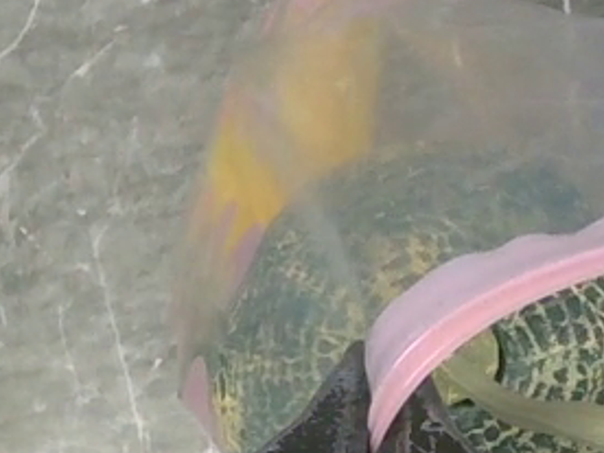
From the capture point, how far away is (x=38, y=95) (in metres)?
0.44

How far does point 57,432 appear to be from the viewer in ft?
1.46

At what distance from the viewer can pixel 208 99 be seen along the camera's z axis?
1.438 feet

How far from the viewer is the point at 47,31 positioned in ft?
1.44

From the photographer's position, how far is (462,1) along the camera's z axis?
430 millimetres

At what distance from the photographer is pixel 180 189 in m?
0.44

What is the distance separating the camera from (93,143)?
0.44 meters
